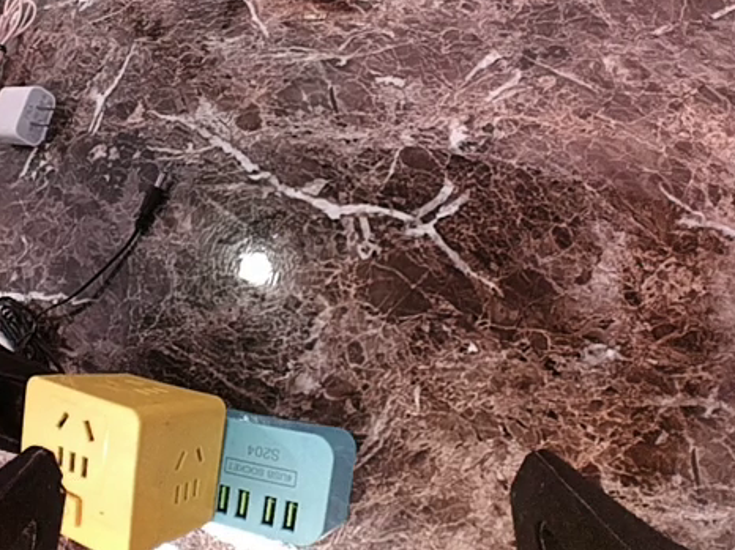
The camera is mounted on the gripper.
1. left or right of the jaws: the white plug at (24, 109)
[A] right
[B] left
B
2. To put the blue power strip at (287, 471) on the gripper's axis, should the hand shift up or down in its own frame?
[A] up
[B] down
B
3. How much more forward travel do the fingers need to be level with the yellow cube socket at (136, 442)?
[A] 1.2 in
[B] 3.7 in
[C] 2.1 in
C
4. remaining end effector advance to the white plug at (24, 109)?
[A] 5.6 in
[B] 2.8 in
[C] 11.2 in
C
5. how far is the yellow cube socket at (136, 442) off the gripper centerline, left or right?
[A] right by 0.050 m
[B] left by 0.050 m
B
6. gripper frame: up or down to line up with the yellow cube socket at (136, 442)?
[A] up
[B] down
B
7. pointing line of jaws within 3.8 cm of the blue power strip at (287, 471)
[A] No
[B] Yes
A
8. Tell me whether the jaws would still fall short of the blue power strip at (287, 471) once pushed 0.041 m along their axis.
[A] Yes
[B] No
A
